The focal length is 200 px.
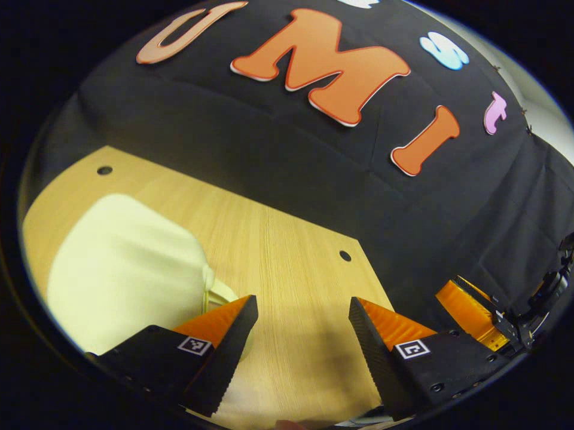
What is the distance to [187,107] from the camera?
41.8 cm

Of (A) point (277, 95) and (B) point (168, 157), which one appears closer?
(A) point (277, 95)

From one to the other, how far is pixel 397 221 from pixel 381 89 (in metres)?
0.65

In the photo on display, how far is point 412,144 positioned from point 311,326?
671 millimetres

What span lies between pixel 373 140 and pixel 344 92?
0.642ft

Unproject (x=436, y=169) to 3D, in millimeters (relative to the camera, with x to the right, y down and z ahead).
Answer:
(558, -204, 544)

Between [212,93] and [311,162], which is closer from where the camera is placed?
[212,93]

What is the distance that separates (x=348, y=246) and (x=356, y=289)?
245 mm

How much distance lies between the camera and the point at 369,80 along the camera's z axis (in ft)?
1.16

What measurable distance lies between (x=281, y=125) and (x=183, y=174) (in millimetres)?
391

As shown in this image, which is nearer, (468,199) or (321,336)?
(321,336)

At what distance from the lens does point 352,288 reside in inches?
21.90

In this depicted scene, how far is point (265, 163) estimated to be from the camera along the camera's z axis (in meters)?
0.58

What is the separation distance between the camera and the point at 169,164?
57.0 cm

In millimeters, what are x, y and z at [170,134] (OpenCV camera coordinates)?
(-384, -292, 482)

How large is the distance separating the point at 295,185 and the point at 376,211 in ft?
1.21

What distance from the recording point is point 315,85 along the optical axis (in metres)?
0.38

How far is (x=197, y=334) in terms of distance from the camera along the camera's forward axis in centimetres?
7.8

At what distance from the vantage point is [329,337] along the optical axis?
35.8 centimetres

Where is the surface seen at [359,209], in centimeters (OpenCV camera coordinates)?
(28.9, -2.4, 72.5)

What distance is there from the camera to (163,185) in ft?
1.70
